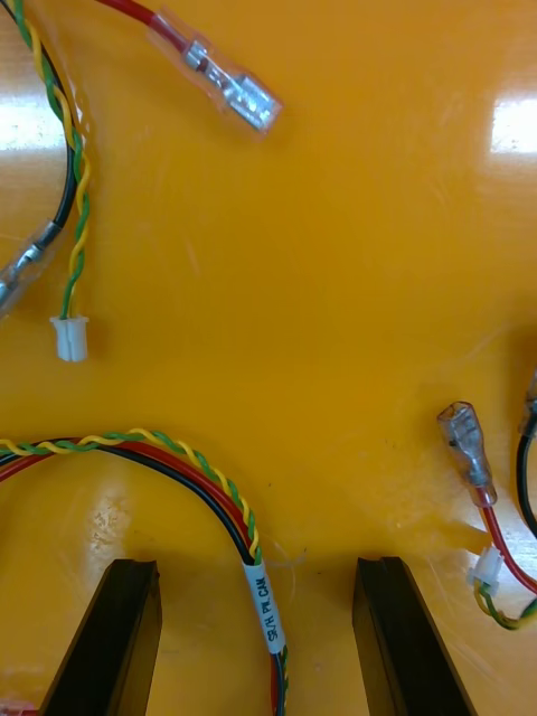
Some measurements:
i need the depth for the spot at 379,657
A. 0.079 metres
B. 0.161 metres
A.
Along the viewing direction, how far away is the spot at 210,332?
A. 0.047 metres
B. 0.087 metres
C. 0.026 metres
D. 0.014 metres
B.
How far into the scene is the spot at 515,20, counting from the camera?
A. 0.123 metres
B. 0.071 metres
B.
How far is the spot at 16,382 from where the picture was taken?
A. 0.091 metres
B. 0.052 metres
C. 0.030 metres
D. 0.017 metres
A.
